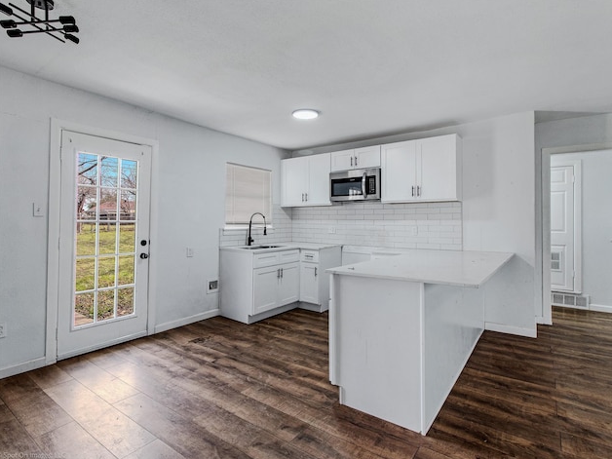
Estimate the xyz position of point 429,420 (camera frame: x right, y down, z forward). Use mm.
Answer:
(743, 1151, 1998)

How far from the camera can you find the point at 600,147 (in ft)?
12.1

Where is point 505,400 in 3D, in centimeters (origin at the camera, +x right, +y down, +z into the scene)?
(138, 118, 230)

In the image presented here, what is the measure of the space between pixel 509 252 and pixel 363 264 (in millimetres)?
2124

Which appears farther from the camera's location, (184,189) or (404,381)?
(184,189)

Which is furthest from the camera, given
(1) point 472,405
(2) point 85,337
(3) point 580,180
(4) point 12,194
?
(3) point 580,180

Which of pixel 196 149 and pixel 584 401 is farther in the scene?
pixel 196 149

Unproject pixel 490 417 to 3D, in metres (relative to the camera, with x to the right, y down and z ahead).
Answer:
(1.17, 1.19, 2.09)

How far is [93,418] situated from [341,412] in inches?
61.7

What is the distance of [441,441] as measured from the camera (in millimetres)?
1862

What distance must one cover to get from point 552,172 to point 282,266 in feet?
14.1

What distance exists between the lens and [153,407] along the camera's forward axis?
2.21 m

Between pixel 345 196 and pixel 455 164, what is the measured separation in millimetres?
1468

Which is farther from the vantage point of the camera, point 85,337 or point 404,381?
point 85,337

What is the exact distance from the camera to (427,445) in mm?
1834

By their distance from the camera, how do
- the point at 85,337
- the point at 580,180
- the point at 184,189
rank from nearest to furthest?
1. the point at 85,337
2. the point at 184,189
3. the point at 580,180

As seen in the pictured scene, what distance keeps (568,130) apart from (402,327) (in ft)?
11.4

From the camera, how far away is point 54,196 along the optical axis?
2878 mm

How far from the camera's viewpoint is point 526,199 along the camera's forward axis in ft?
11.8

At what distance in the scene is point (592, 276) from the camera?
15.3 feet

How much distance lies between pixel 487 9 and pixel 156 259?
3585 millimetres

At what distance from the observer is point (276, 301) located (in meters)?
4.34

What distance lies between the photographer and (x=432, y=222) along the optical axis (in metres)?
4.25
